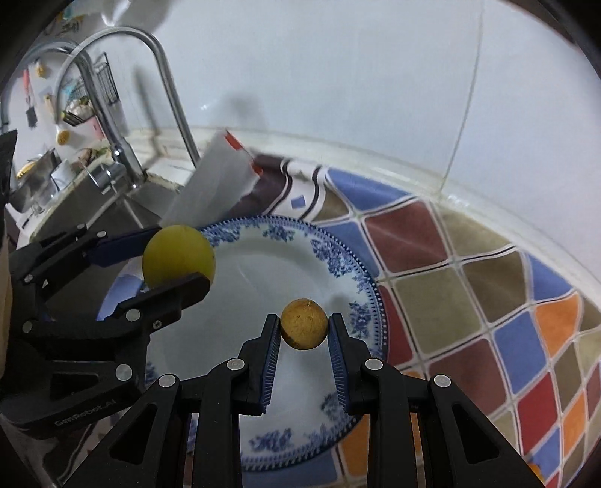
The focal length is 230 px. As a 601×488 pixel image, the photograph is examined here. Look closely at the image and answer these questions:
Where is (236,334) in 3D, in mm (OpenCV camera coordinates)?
(-52, 59, 166)

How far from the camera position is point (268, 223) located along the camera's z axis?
0.217m

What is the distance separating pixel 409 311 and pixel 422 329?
1.9cm

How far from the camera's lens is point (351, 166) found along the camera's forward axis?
0.690 feet

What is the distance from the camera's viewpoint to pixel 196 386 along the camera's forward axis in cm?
6.6

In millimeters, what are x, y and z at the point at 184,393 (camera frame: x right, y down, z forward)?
(-40, 46, 61)

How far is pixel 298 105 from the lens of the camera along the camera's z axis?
0.196 metres

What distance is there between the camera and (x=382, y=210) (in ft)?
0.660

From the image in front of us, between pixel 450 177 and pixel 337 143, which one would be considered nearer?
pixel 450 177

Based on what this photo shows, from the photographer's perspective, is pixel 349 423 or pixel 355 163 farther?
pixel 355 163

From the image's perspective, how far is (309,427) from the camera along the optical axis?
118mm

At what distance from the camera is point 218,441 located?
4.3cm

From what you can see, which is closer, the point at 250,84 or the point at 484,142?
the point at 484,142

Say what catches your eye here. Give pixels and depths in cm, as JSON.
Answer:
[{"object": "white sheet", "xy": [210, 188], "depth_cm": 21.3}, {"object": "white tiled wall", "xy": [338, 75], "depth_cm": 15.2}, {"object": "small brownish-yellow fruit", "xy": [303, 329], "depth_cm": 10.9}, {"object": "plate", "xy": [338, 259], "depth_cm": 18.9}, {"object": "colourful chequered mat", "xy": [470, 270], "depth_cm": 17.8}]

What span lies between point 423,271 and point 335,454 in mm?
165

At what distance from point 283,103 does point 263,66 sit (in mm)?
49

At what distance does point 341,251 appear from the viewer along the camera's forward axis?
0.192 metres

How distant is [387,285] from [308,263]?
0.224 ft
